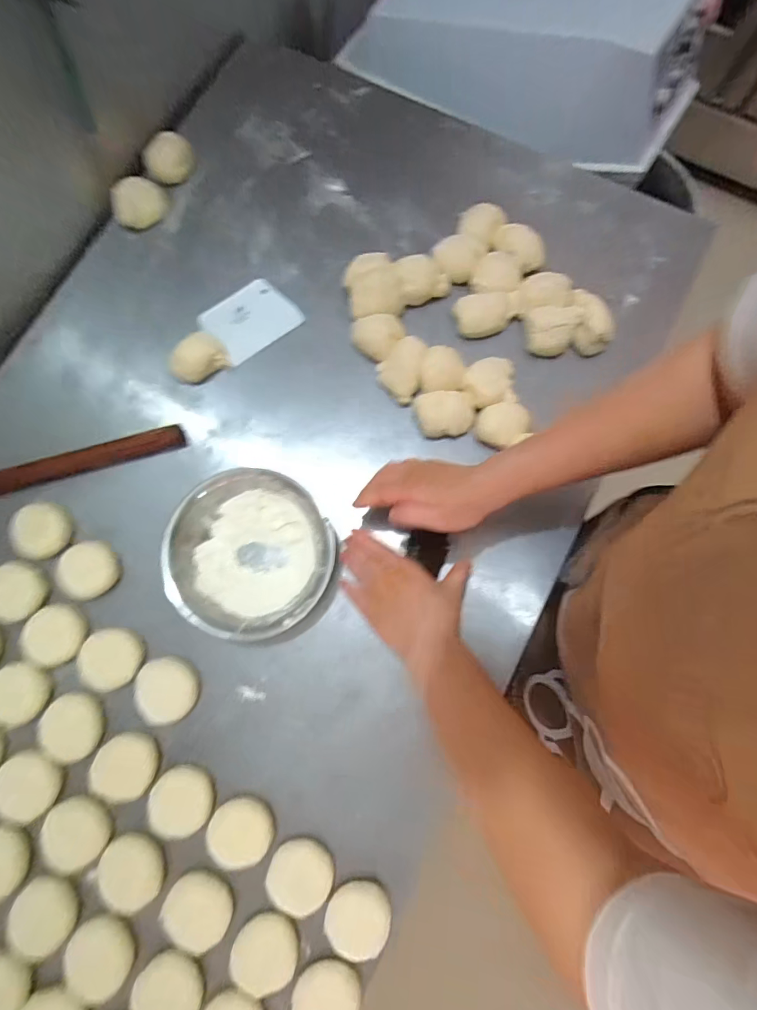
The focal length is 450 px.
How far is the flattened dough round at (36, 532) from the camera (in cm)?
55.5
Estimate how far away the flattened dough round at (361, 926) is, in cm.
47.1
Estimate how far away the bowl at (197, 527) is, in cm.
54.0
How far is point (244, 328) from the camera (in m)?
0.62
